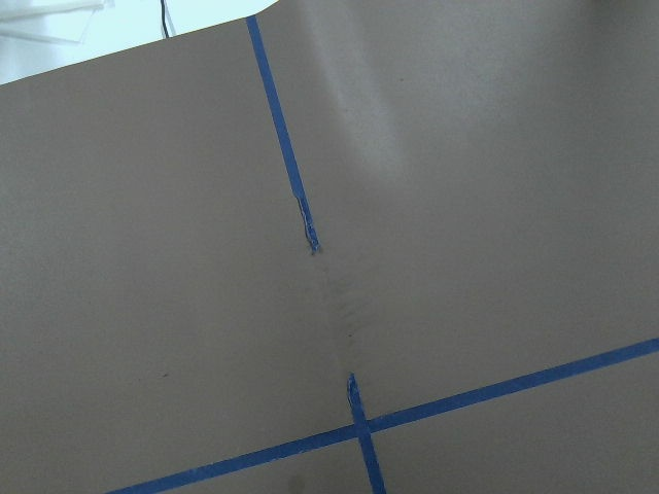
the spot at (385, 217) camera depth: 0.416m
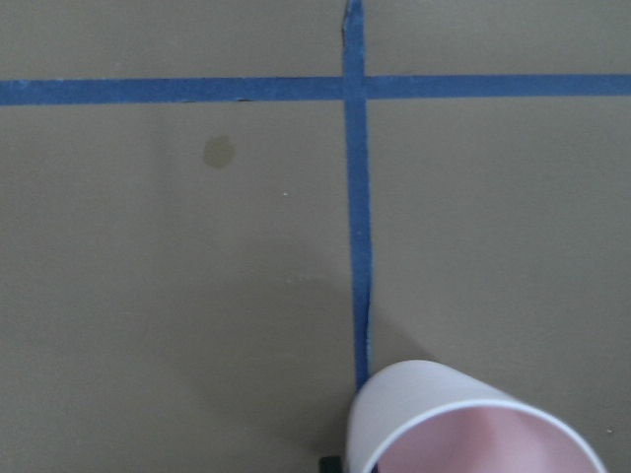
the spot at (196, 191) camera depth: 0.195m
